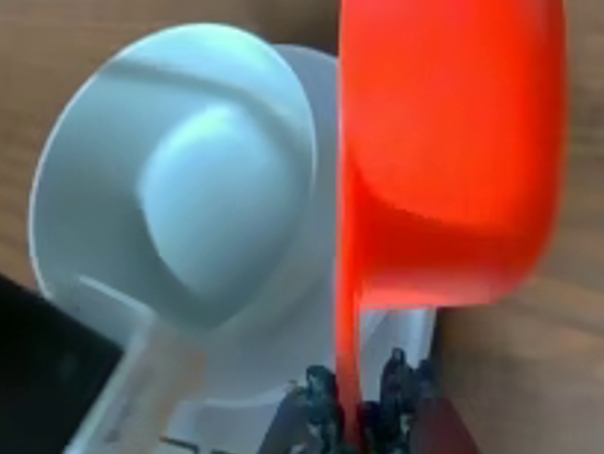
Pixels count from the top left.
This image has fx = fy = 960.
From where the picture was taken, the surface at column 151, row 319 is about 244 mm away.
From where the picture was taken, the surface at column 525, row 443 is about 338 mm away.
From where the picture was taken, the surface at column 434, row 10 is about 92 mm away.
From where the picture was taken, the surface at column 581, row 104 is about 359 mm away.
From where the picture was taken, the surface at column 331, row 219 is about 317 mm away.
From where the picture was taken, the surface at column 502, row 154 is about 91 mm away.
